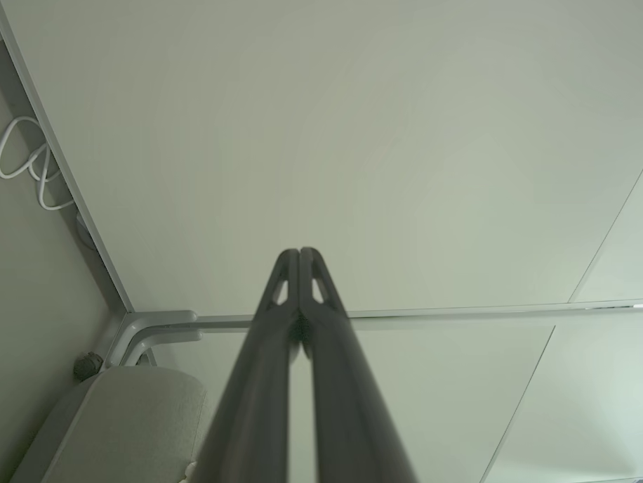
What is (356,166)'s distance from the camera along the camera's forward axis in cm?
68.6

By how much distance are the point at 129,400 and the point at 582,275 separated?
3.501 feet

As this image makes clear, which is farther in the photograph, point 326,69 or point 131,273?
point 131,273

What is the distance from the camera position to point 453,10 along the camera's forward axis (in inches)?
20.98

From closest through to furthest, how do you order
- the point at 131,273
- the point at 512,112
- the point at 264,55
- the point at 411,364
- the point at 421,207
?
1. the point at 264,55
2. the point at 512,112
3. the point at 421,207
4. the point at 131,273
5. the point at 411,364

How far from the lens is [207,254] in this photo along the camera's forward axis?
799 mm

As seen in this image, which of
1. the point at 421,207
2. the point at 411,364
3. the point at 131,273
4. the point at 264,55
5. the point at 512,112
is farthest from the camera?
the point at 411,364

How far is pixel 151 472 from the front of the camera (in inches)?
20.57

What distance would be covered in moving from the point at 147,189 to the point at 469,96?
64.5 centimetres

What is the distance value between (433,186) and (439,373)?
2.051 ft

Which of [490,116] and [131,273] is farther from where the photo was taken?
[131,273]

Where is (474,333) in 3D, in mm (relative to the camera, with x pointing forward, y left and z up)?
(948, -415, -250)

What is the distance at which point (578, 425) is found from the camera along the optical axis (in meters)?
1.240

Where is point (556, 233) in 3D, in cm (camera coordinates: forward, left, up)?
(78.9, -53.4, 1.8)

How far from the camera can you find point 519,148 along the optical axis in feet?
2.199

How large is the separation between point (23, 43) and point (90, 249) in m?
0.478

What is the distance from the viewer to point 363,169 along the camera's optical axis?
69.1 cm

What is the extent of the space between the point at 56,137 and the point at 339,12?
0.561m

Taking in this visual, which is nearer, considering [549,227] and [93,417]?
[93,417]

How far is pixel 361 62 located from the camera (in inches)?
22.64

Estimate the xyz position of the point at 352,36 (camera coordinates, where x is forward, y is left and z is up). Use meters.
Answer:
(0.552, -0.051, 0.334)

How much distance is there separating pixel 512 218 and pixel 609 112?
258 millimetres

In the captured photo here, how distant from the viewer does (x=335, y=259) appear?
2.676ft
